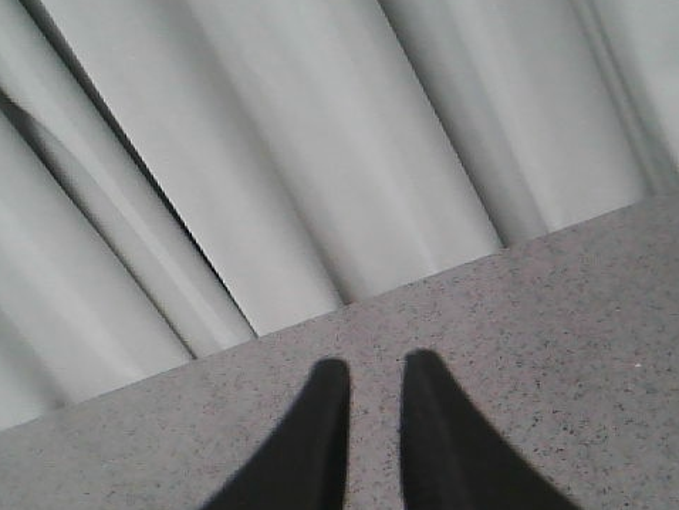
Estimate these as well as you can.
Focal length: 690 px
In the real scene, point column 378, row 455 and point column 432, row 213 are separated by 23.5 centimetres, point to point.
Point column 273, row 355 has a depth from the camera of 68.2 centimetres.
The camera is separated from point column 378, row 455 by 49.9 centimetres.
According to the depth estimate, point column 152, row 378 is 76.3 centimetres from the camera.
